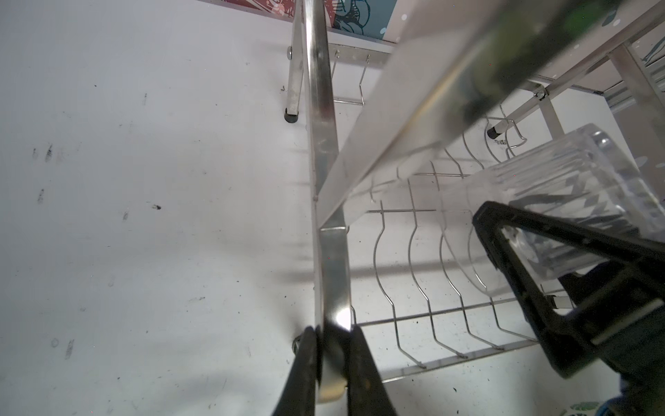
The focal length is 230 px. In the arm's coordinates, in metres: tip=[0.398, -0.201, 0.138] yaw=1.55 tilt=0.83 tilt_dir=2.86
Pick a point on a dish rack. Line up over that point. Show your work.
Dish rack: pixel (326, 151)
Where the gripper would land: (329, 338)
Error right in the picture ≈ -0.005 m
Error up in the picture ≈ 0.070 m
Picture right, in the arm's axes = (cos(yaw), sin(yaw)) = (cos(1.55), sin(1.55)) = (0.021, 1.000)
Picture up, in the arm's axes = (-sin(yaw), cos(yaw)) = (-1.000, 0.021)
Move = error right × picture right + error up × picture up = -0.005 × (0.021, 1.000) + 0.070 × (-1.000, 0.021) = (-0.070, -0.004) m
New position = tip + move = (0.398, -0.201) + (-0.070, -0.004) = (0.328, -0.205) m
Length of the move = √((-0.070)² + (-0.004)²) = 0.070 m
Lined up already (within 0.02 m)? 0.070 ≥ 0.02, so no
